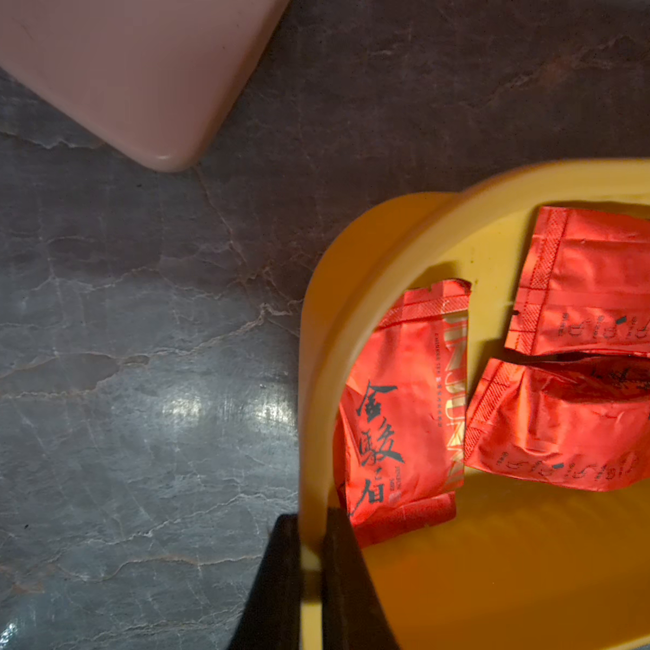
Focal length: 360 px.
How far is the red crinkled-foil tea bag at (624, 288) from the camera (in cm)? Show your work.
Real size: about 5.1 cm
Endpoints: (620, 351), (629, 216)
Apparent size = sqrt((629 - 620)^2 + (351 - 216)^2) = 135 px
Depth = focal length * real size / apparent size = 360 * 5.1 / 135 = 13.6 cm
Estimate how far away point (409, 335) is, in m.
0.13
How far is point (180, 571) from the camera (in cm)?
18.7
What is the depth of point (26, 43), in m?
0.10
